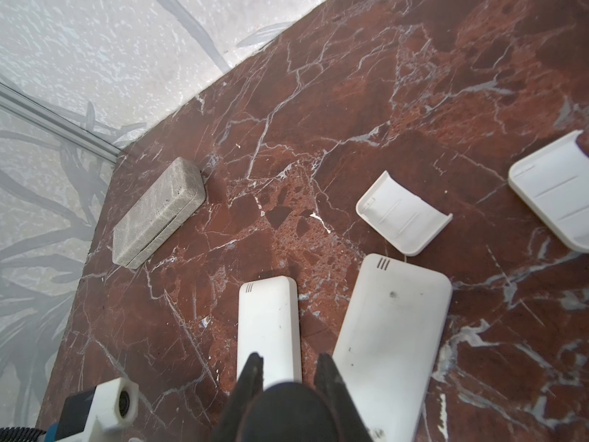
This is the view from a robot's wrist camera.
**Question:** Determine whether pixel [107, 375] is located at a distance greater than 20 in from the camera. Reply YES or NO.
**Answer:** NO

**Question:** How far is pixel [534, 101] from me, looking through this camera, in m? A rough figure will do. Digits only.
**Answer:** 0.17

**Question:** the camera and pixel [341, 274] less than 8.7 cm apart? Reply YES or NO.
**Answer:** NO

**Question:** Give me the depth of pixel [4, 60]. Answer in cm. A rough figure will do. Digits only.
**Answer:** 42

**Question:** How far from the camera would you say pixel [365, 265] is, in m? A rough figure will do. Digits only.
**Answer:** 0.17

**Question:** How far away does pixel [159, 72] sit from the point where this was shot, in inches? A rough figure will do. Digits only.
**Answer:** 18

